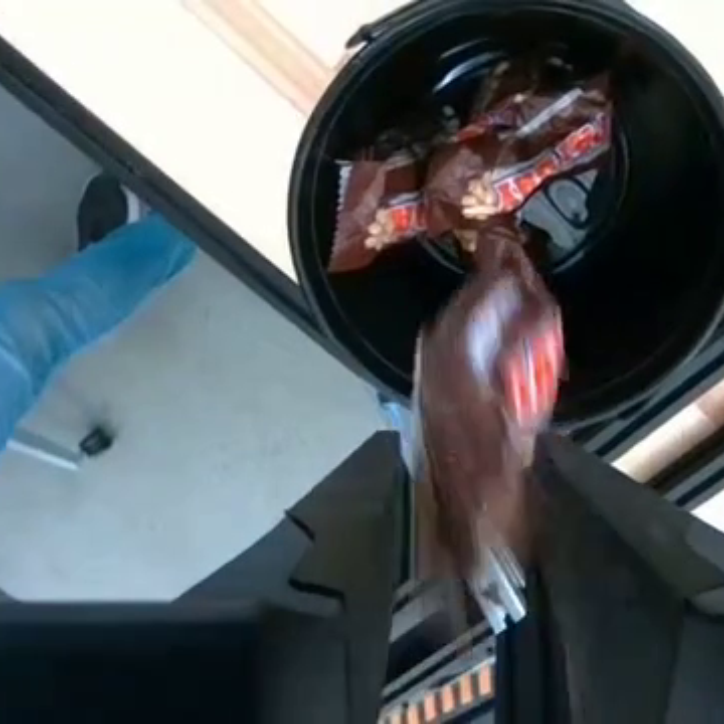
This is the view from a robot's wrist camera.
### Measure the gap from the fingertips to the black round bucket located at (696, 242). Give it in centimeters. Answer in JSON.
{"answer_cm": 16.6}

